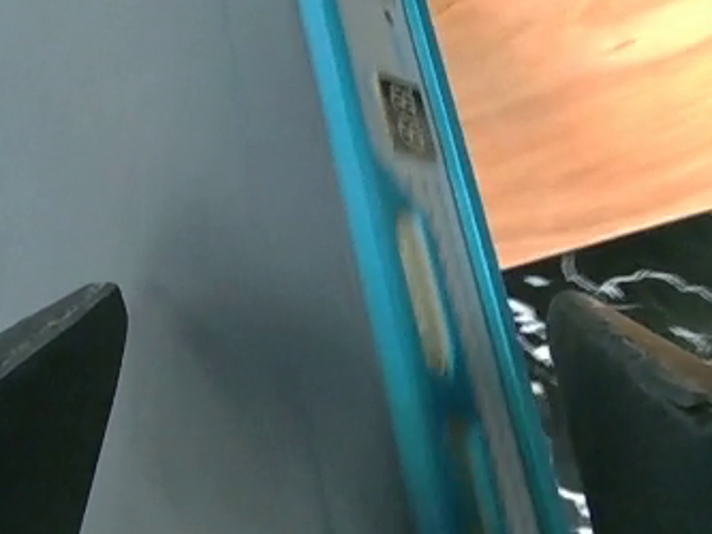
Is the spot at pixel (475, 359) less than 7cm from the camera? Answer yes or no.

no

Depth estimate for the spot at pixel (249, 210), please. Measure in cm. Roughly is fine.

14cm

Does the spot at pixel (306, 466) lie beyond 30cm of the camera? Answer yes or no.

no

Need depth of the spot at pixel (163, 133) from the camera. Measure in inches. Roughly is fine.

6in

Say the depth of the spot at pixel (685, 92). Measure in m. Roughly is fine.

0.40m

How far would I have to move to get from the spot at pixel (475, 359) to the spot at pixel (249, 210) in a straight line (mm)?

46mm

